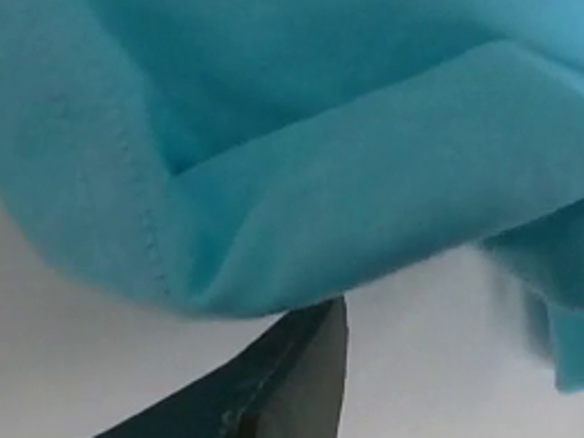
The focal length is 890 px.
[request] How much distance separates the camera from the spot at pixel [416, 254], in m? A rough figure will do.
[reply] The camera is 0.15 m from the spot at pixel [416, 254].
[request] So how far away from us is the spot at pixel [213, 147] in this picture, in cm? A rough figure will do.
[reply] The camera is 16 cm from the spot at pixel [213, 147].
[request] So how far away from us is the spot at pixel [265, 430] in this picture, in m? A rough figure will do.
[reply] About 0.10 m.
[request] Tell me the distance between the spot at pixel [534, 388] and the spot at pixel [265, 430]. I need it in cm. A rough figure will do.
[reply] Around 10 cm, point to point.
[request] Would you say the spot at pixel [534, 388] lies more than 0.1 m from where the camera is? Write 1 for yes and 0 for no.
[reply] 1
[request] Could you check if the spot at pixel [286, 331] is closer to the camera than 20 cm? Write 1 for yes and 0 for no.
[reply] 1
